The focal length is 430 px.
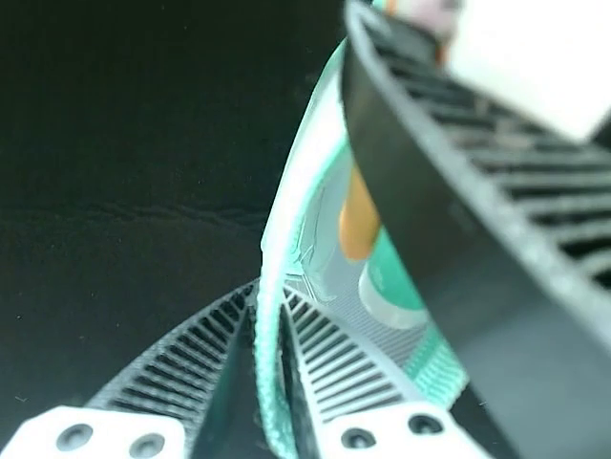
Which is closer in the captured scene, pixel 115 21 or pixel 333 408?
pixel 333 408

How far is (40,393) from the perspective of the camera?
33.8 cm

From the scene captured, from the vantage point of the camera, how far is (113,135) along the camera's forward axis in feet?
1.111

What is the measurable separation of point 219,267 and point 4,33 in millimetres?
281

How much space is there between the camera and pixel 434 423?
7.5 centimetres

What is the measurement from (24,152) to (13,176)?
0.071 ft

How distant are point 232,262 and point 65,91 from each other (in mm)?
200

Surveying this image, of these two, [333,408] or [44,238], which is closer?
[333,408]

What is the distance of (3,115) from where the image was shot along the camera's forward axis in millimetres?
364

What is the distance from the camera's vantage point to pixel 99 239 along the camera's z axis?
33.6 centimetres

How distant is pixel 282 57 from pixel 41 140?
0.208m

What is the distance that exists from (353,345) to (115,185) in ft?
0.959

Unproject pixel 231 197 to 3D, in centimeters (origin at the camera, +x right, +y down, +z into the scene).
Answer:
(-5.4, -2.4, 31.6)

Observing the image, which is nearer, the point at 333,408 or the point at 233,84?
the point at 333,408

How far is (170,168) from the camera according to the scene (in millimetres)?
327

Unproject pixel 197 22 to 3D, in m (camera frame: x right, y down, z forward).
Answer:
(-0.083, -0.158, 0.330)

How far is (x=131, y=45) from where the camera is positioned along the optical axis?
340mm

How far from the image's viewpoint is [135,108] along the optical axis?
1.103 ft

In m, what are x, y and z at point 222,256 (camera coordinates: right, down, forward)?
(-0.060, 0.019, 0.315)

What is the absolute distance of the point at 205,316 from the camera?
11.1cm

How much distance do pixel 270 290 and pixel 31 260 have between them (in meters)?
0.324
